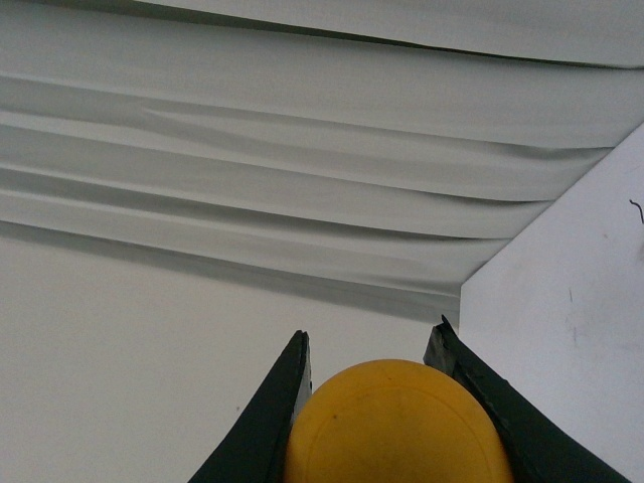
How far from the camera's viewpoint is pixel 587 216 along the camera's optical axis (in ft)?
1.522

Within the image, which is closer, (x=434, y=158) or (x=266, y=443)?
(x=266, y=443)

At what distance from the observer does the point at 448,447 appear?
0.208ft

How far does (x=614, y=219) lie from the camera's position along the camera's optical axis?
0.417m

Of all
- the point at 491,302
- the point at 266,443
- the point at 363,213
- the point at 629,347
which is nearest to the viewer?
the point at 266,443

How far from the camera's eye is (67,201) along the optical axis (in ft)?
2.280

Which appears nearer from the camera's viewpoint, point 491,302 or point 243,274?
point 491,302

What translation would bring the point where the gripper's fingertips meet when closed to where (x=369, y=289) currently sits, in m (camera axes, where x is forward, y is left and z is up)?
(0.773, -0.094, -0.071)

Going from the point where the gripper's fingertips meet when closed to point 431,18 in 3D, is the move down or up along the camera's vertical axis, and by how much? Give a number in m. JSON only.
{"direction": "up", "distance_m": 0.193}

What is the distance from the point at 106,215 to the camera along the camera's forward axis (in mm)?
723

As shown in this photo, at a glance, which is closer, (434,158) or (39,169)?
(434,158)

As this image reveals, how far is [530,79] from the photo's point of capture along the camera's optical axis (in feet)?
1.132

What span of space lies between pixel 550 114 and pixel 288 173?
0.998 ft

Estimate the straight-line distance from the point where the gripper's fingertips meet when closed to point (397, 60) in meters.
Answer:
0.309

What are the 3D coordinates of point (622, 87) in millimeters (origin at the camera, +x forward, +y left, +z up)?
(348, -263, 140)

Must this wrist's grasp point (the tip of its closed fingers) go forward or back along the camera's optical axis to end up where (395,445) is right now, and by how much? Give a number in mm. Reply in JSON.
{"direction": "back", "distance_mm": 37}

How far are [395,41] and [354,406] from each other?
0.333m

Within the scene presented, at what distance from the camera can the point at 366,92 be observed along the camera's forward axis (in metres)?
0.369

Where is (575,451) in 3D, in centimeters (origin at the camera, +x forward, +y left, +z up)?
(6.1, -3.9, -3.1)

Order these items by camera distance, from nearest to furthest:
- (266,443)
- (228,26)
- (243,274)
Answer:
(266,443) → (228,26) → (243,274)

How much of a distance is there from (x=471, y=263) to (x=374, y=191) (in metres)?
0.294

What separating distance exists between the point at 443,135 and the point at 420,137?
0.087 ft

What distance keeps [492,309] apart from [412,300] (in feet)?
0.688

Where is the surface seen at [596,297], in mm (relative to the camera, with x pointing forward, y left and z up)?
(429, -295, -55)

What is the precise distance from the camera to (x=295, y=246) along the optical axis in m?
0.739

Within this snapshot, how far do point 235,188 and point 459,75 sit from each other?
0.343 metres

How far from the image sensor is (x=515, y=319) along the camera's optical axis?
1.960ft
